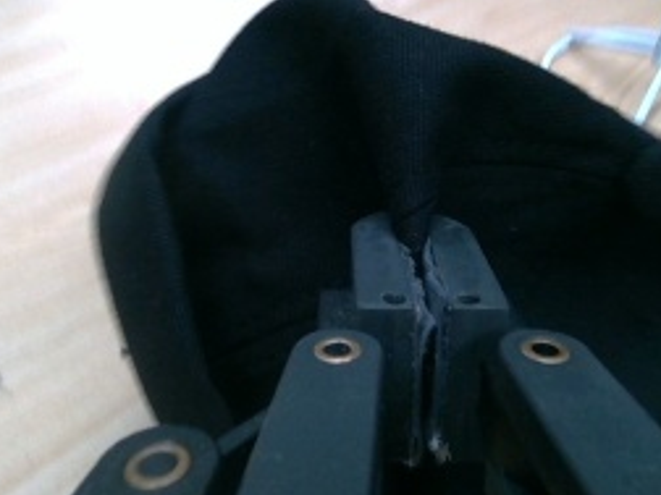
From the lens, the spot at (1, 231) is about 26 cm away.
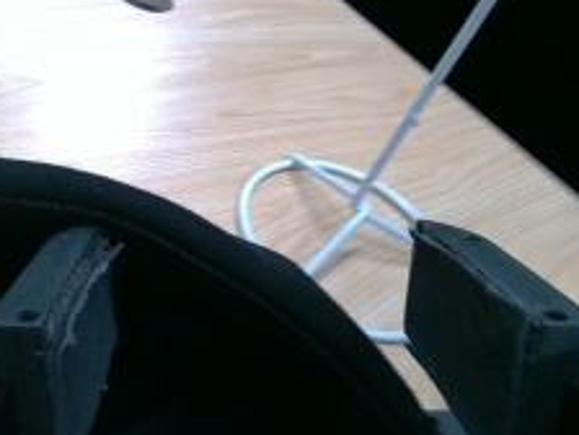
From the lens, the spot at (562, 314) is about 8 cm away.
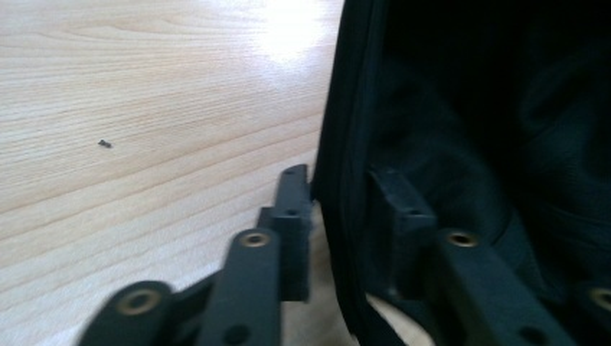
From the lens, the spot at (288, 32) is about 22 cm away.
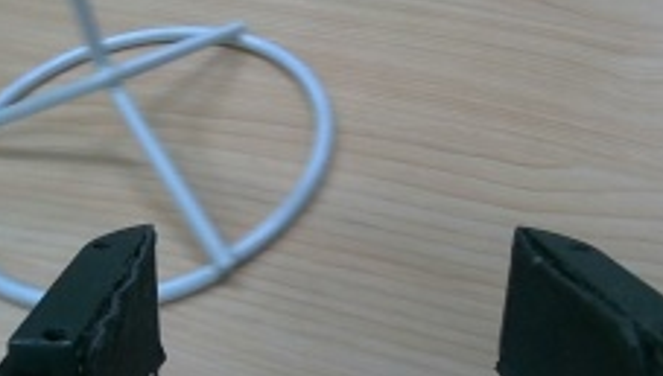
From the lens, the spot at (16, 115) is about 22 cm away.
